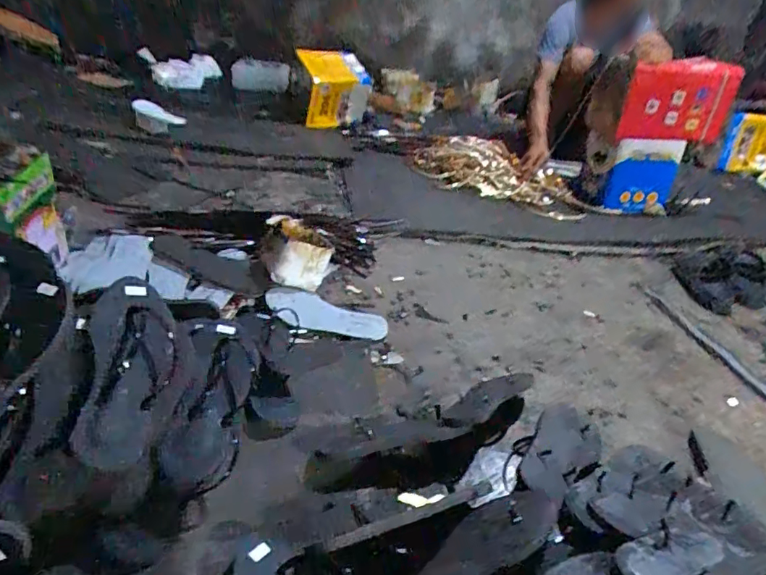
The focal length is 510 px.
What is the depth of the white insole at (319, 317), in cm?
99.1
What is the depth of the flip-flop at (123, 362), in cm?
62.7
